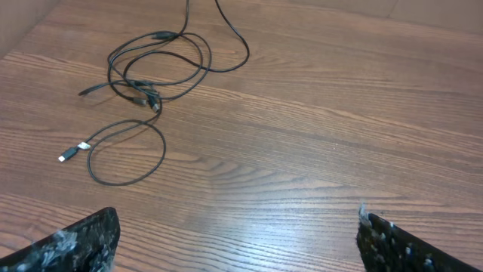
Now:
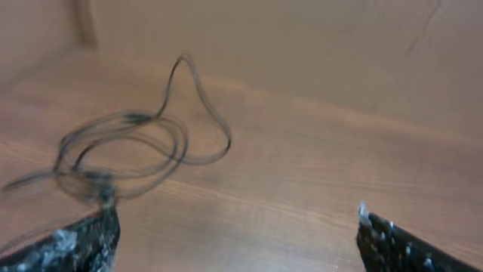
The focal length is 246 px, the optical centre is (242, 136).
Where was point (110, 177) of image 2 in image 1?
[153, 84]
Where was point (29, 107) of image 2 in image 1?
[71, 30]
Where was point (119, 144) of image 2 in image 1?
[154, 58]
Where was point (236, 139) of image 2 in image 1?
[254, 48]
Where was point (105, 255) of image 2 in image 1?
on the gripper
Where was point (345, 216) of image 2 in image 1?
[348, 109]
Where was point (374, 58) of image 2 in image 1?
out of view
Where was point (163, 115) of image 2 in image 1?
[187, 30]
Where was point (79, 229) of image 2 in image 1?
on the gripper
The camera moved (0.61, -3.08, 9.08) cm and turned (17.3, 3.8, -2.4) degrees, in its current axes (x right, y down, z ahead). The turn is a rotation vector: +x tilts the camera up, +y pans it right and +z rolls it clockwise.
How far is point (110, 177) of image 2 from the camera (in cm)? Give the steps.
In image 1: (153, 84)
Lens distortion: small
Without the rotation = (153, 84) rotated by (-17.3, -3.8, 2.4) degrees = (137, 155)
Shift in x = 137 - 110 = 27 px
Pixels from centre = 137 - 242 = -105 px
Depth = (focal length * move right - pixels from centre * move ahead) / shift = (246 * 0.61 - (-105) * 9.08) / 27 = (150.06 - (-953.4)) / 27 = 1103.46 / 27 = 40.9 cm
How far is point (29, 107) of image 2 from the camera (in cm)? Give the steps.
In image 1: (71, 30)
Lens distortion: small
Without the rotation = (71, 30) rotated by (-17.3, -3.8, 2.4) degrees = (64, 100)
Shift in x = 64 - 29 = 35 px
Pixels from centre = 64 - 242 = -178 px
Depth = (focal length * move right - pixels from centre * move ahead) / shift = (246 * 0.61 - (-178) * 9.08) / 35 = (150.06 - (-1616.24)) / 35 = 1766.3 / 35 = 50.5 cm
